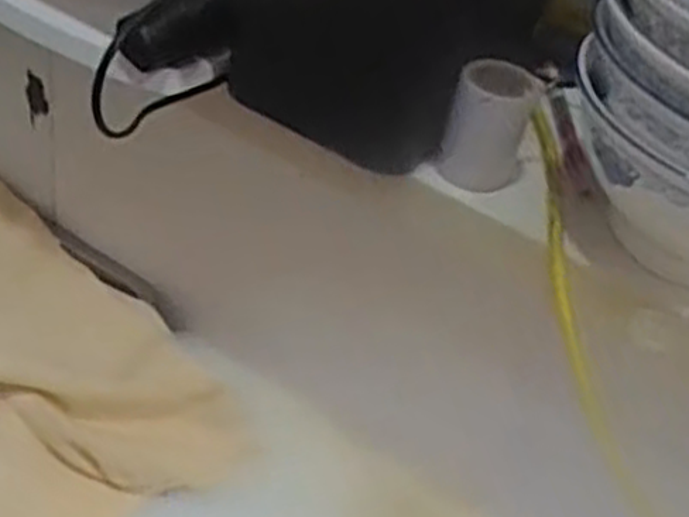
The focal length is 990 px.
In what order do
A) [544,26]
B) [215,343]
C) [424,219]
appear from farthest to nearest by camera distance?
[215,343] > [544,26] > [424,219]

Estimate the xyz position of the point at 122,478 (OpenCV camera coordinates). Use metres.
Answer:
(-0.149, 0.147, 0.663)

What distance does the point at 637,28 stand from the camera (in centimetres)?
46.3

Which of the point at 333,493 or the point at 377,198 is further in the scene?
the point at 333,493

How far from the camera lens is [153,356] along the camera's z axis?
717 mm

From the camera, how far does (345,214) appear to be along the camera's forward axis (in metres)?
0.63

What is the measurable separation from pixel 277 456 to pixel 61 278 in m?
0.23

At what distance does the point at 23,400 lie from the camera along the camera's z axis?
2.163ft

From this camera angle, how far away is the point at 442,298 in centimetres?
64.3

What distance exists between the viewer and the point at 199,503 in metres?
0.67

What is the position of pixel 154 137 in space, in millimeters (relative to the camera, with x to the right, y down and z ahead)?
(-133, -85, 687)

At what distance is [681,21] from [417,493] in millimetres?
386

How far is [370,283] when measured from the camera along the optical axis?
0.66 metres

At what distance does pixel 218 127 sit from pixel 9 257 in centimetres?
24.6

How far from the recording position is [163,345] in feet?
2.40

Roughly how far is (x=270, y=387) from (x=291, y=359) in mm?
27

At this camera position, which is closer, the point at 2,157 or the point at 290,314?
the point at 290,314

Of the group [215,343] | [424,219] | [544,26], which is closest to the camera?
[424,219]

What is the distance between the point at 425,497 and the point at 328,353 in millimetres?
119

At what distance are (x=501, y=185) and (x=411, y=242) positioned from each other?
0.232 ft

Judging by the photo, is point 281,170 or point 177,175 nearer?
point 281,170

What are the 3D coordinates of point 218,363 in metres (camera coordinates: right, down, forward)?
(-0.094, 0.078, 0.739)

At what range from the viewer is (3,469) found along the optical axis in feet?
2.08
